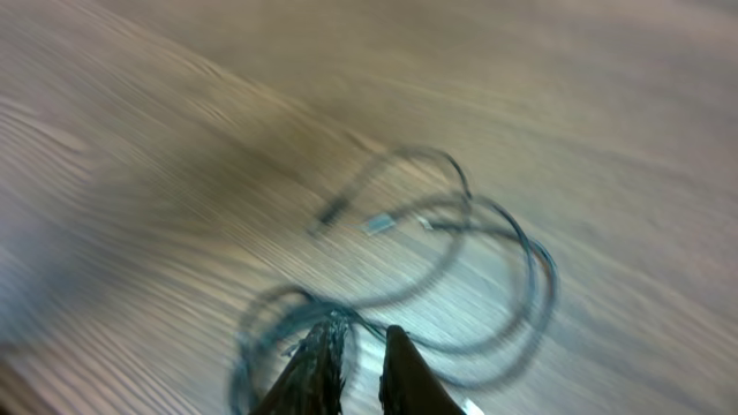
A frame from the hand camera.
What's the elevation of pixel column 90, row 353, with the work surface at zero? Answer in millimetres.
0
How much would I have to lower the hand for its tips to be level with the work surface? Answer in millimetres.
223
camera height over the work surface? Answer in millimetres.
323
